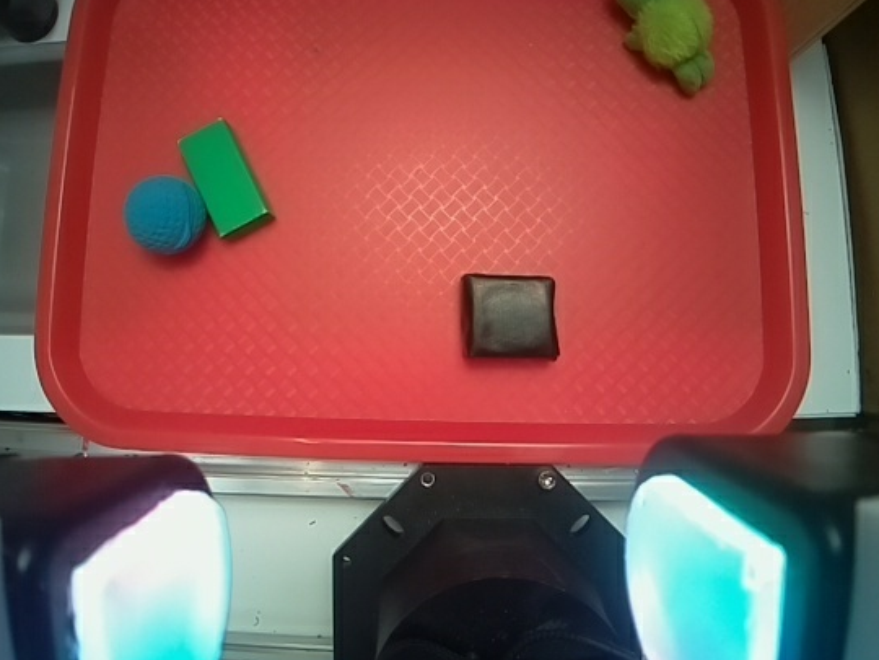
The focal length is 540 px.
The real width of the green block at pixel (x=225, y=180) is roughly 0.03 m.
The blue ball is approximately 0.04 m in width.
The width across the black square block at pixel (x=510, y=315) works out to 0.05 m.
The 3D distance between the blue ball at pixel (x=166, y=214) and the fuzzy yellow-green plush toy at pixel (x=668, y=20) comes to 0.30 m.
